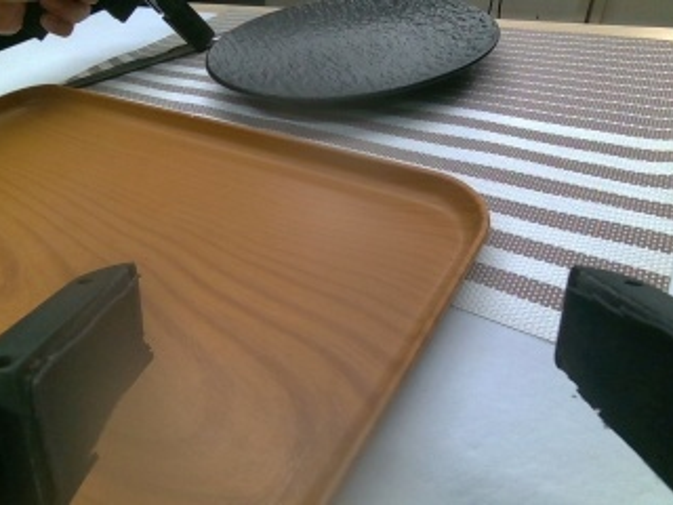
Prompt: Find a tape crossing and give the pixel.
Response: Not in this picture

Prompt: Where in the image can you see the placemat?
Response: (585, 137)

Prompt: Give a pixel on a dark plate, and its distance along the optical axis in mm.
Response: (356, 47), 345 millimeters

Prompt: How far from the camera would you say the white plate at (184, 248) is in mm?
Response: Not in frame

